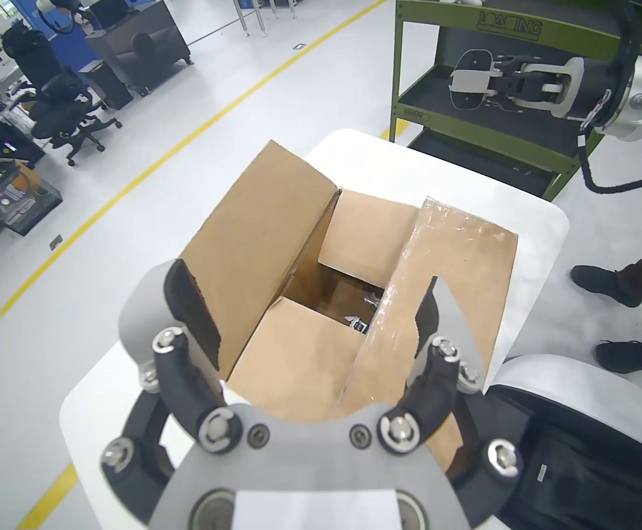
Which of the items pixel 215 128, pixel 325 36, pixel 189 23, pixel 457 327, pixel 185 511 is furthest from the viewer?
pixel 189 23

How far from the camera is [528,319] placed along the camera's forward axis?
35.52 inches

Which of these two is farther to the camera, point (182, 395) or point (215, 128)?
point (215, 128)

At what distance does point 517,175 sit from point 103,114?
4.202 meters

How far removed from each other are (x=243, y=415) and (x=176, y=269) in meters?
0.066

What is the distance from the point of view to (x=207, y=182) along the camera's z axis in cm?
171.5

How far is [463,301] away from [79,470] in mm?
722

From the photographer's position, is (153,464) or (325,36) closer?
(153,464)

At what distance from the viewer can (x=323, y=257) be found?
0.368 meters

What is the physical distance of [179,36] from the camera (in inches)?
106.22

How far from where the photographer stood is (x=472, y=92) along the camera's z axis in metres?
0.245

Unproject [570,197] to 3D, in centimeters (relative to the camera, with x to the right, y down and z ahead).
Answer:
(126.8, -34.2, 107.8)

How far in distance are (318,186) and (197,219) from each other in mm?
1442

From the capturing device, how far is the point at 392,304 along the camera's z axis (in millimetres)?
265

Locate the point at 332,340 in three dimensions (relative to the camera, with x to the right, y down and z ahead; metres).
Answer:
(0.023, 0.079, 0.261)

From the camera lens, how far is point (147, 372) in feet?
0.264

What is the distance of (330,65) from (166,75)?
2280 millimetres

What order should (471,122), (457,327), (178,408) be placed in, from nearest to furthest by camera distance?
1. (178,408)
2. (457,327)
3. (471,122)

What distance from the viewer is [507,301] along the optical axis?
38.8 centimetres

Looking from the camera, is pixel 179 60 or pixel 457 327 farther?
pixel 179 60

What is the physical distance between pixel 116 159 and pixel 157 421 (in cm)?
292.5

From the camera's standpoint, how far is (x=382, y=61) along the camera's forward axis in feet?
6.673

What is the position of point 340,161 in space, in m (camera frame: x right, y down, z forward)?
(0.075, -0.277, 0.621)
